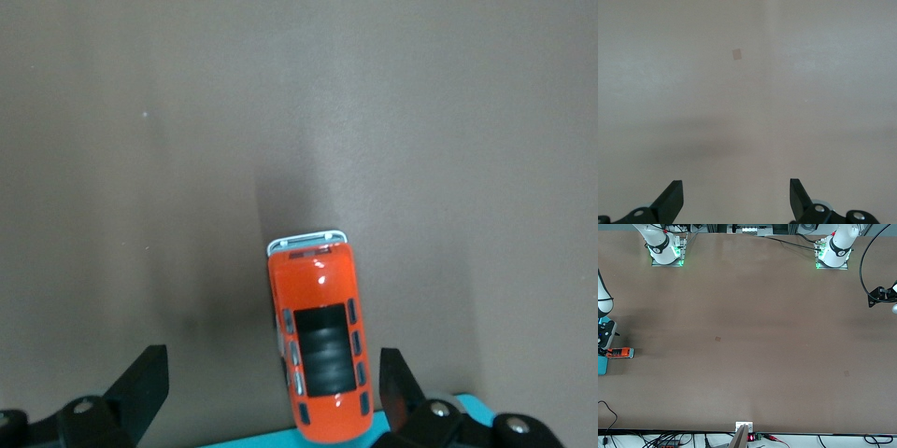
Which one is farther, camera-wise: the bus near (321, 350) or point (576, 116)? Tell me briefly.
Point (576, 116).
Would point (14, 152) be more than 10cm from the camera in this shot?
Yes.
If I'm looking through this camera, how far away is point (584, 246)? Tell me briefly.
About 24.6cm.
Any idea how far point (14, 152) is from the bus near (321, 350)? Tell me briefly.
22.5cm
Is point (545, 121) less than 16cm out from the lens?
No.
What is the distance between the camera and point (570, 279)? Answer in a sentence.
I'd estimate 24.8cm.
